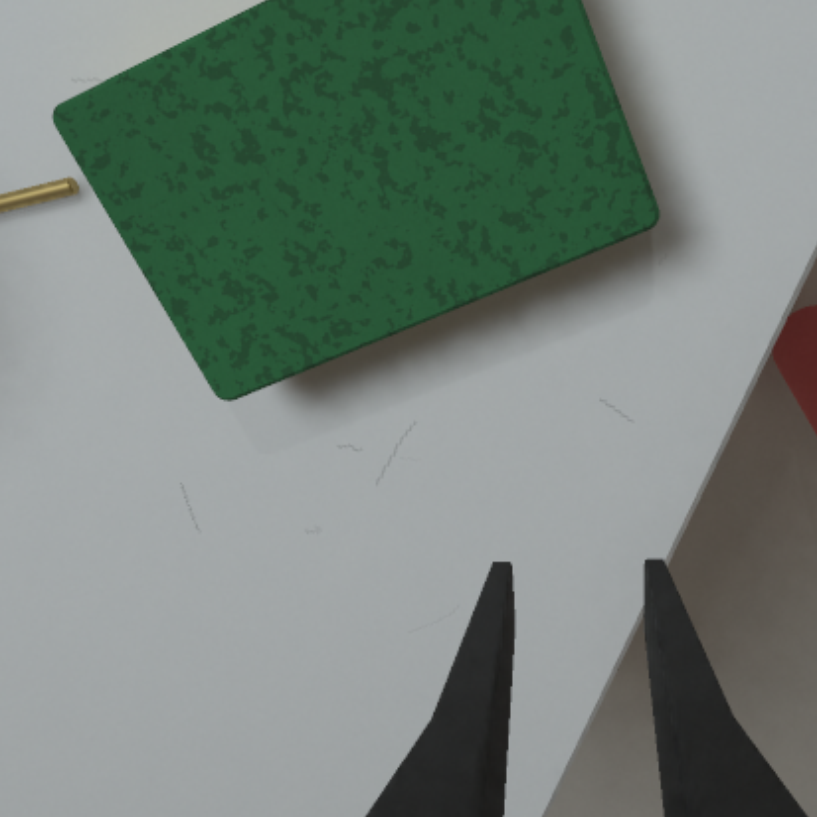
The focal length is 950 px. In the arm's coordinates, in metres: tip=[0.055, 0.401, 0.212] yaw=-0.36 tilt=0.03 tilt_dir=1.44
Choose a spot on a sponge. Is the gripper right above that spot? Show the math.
Sponge: at (363, 157)
Spot straight below the gripper: (575, 267)
Gap right in the picture ≈ -0.043 m
Gap up in the picture ≈ 0.031 m
Picture right, in the arm's axes = (cos(yaw), sin(yaw)) = (cos(-0.36), sin(-0.36)) = (0.936, -0.352)
Picture up, in the arm's axes = (-sin(yaw), cos(yaw)) = (0.352, 0.936)
Move = gap right × picture right + gap up × picture up = -0.043 × (0.936, -0.352) + 0.031 × (0.352, 0.936) = (-0.029, 0.044) m
New position = tip + move = (0.055, 0.401) + (-0.029, 0.044) = (0.026, 0.445) m
Distance to move = √((-0.029)² + 0.044²) = 0.053 m
Lined up (within 0.02 m)? 0.053 ≥ 0.02, so no
